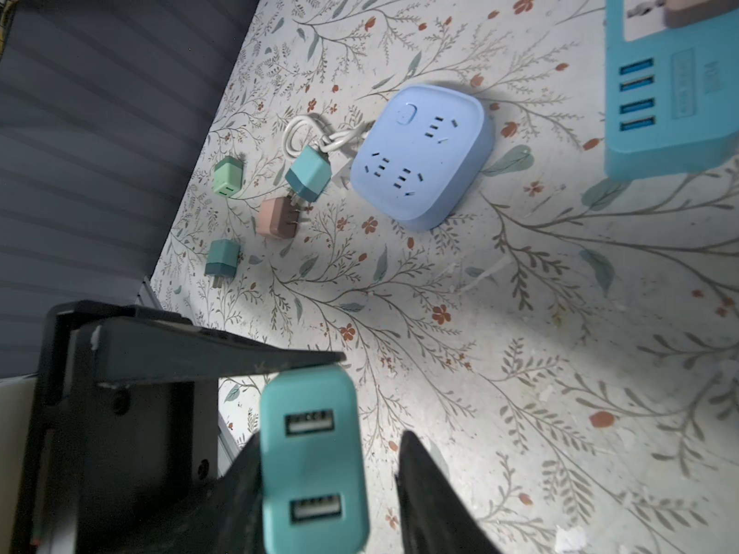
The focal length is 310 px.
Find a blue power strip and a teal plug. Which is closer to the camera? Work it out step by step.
Blue power strip: at (678, 74), depth: about 15.2 cm
Teal plug: at (315, 508), depth: about 7.7 cm
Compare the depths: 7.7 < 15.2
Closer: teal plug
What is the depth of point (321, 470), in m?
0.08
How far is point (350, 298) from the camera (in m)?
0.29
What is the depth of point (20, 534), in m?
0.09
